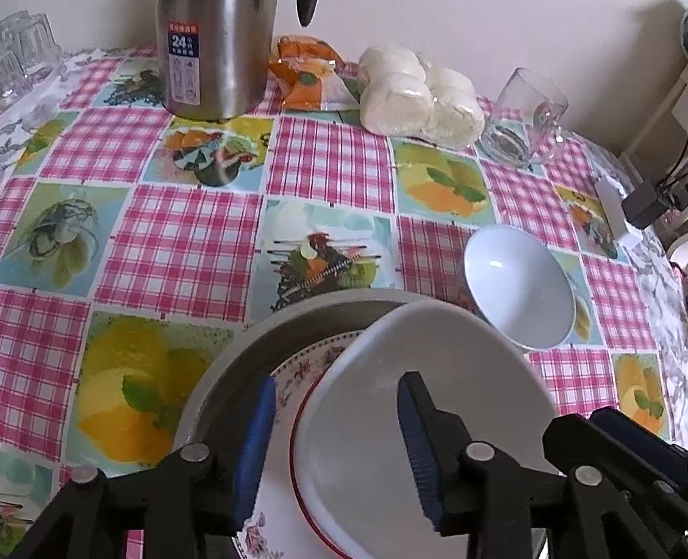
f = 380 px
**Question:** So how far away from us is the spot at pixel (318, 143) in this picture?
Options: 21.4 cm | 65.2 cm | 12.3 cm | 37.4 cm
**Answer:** 37.4 cm

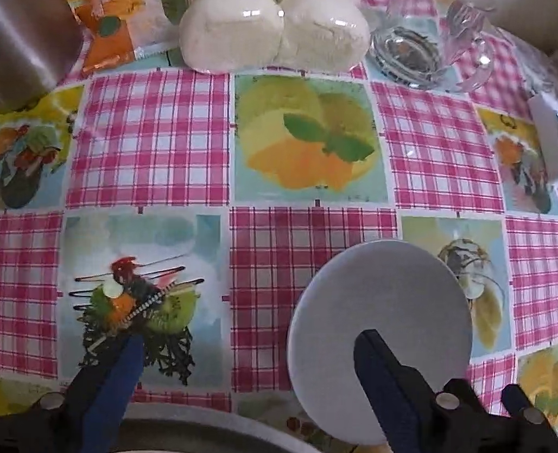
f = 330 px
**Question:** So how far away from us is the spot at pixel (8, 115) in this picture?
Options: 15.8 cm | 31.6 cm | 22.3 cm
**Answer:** 22.3 cm

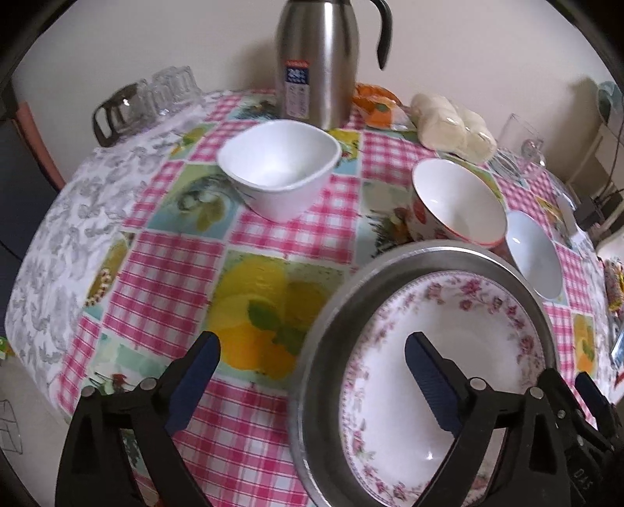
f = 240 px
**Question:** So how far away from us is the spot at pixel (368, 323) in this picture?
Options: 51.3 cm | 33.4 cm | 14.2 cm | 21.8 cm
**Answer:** 14.2 cm

